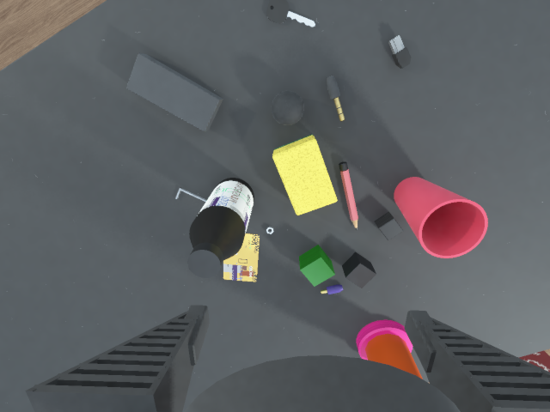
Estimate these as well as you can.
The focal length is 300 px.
line length the block at pixel [316, 265] to the pencil at pixel [349, 192] = 112mm.
line length the bottle at pixel [220, 227] to the surface at [523, 105] = 395mm.
line length the surface at [32, 270] to the plug at pixel [334, 94] = 541mm.
line length the sponge at pixel [304, 174] to the box at pixel [174, 92] = 184mm.
line length the cube at pixel [388, 226] to the cup at pixel [443, 224] = 66mm.
line length the surface at [91, 97] to the surface at [21, 62] = 88mm.
distance the surface at [296, 15] to the surface at [290, 80] = 68mm.
